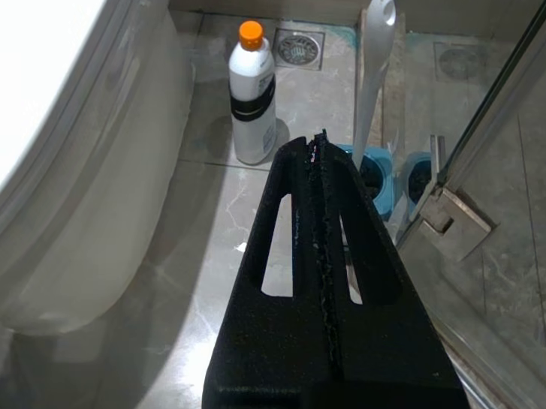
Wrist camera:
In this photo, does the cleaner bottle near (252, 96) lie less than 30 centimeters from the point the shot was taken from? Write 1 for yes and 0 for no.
0
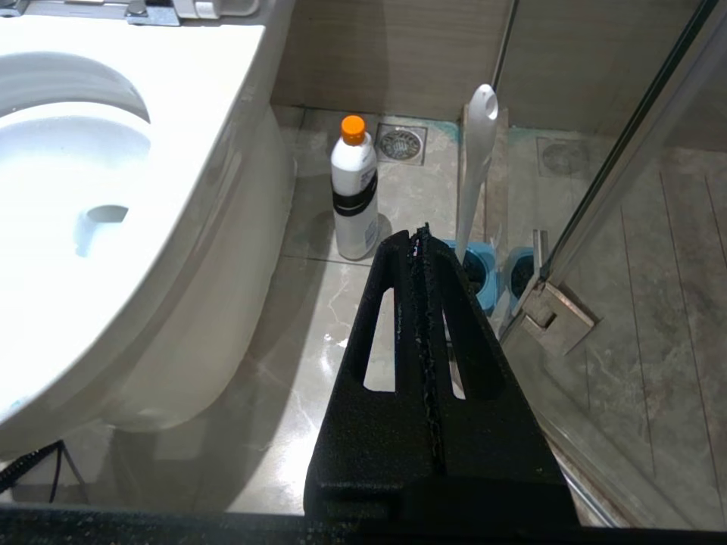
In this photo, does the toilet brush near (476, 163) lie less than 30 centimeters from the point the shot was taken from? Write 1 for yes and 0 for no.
0
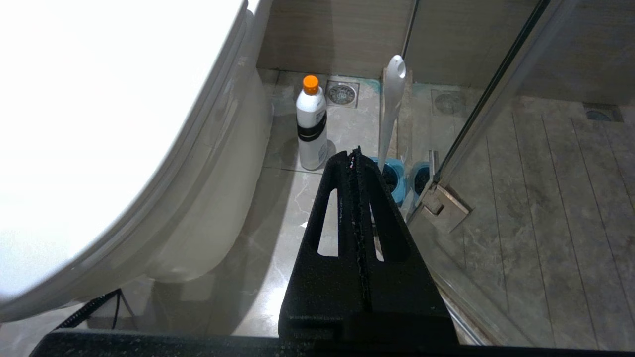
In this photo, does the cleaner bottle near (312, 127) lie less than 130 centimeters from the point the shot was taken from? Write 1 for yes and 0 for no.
1
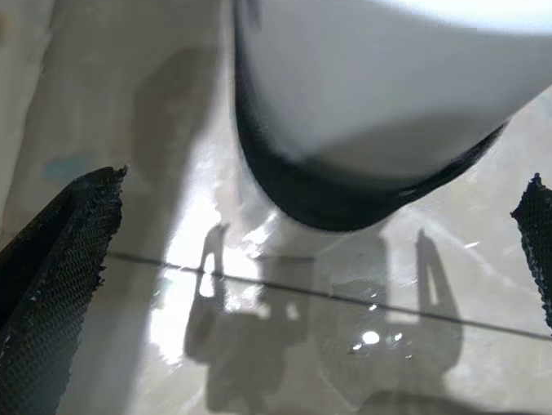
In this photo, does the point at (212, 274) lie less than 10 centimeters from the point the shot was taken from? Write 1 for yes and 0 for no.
0
